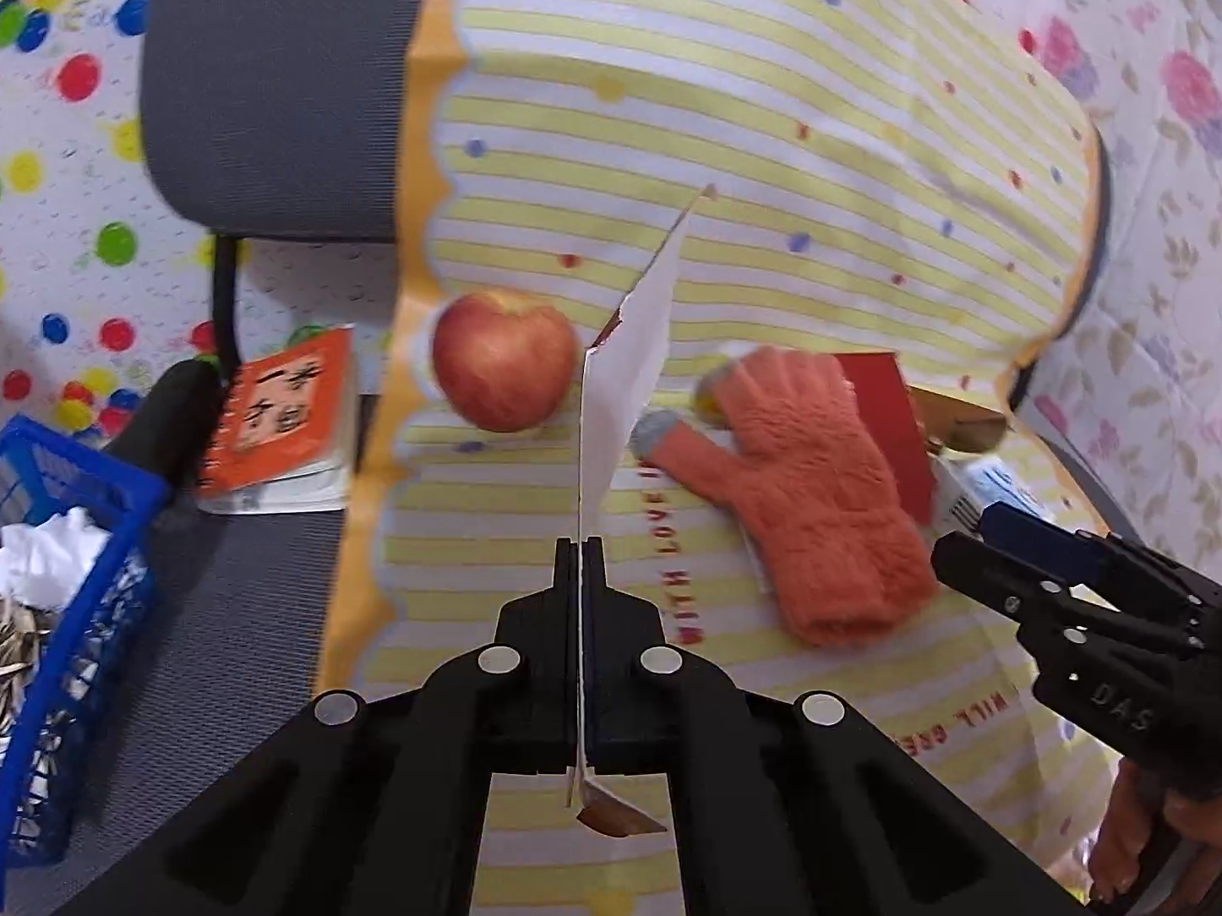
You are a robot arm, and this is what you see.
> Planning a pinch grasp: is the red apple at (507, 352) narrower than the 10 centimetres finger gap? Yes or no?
Yes
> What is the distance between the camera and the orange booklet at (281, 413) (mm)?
Close to 224 millimetres.
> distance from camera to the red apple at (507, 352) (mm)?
It's roughly 237 millimetres from the lens.
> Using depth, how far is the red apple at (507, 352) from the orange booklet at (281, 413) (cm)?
Around 11.5 centimetres, point to point.
